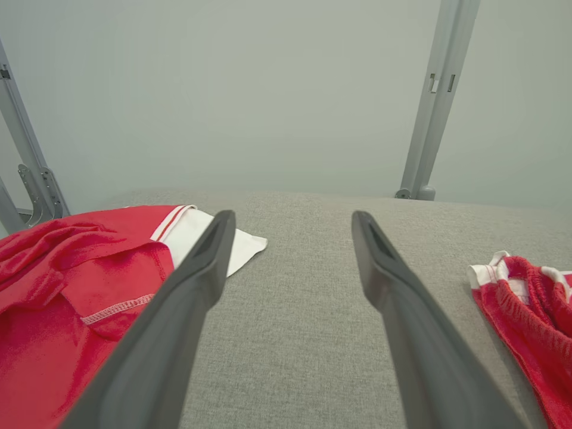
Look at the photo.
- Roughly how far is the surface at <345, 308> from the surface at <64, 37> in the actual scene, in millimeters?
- around 803 millimeters
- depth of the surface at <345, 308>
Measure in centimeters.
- around 24 centimeters
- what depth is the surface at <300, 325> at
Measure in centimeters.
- around 23 centimeters
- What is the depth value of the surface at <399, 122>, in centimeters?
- around 63 centimeters
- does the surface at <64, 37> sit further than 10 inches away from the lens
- yes
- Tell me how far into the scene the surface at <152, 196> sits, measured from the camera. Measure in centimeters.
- around 43 centimeters
